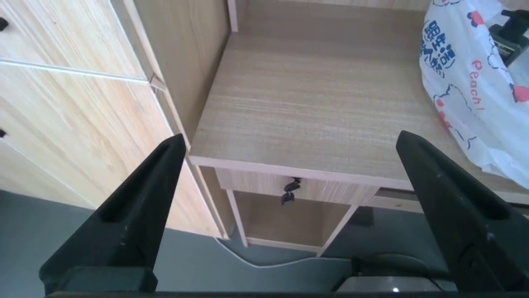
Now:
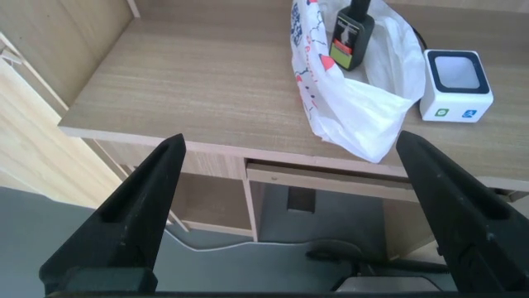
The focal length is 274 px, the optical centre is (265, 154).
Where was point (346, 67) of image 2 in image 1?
hidden
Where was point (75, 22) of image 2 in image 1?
[197, 41]
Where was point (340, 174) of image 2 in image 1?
hidden
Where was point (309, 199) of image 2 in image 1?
[368, 215]
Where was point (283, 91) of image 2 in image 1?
[419, 115]
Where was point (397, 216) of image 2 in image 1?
hidden
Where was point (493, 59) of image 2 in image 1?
out of view
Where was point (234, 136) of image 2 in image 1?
[386, 167]
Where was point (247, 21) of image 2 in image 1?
[352, 37]
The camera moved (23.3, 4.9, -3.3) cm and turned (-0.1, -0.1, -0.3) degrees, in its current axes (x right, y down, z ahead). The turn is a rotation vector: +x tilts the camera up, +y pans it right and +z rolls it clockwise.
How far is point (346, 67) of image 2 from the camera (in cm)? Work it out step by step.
In image 1: hidden, so can't triangulate
Depth by eye ~ 52.6 cm
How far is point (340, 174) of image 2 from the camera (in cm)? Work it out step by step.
In image 1: hidden, so can't triangulate
Depth by eye ~ 51.7 cm
